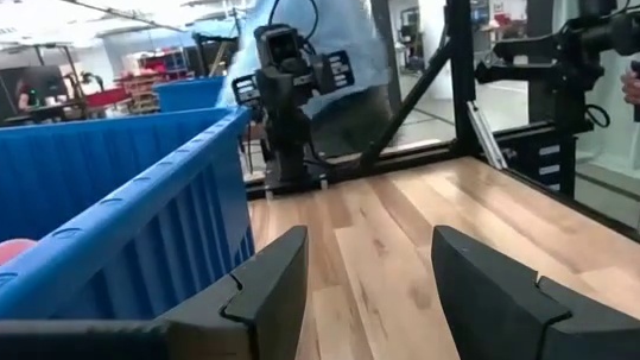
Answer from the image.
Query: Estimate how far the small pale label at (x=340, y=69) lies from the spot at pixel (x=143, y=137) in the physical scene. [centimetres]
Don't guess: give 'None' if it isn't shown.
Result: Around 27.7 cm
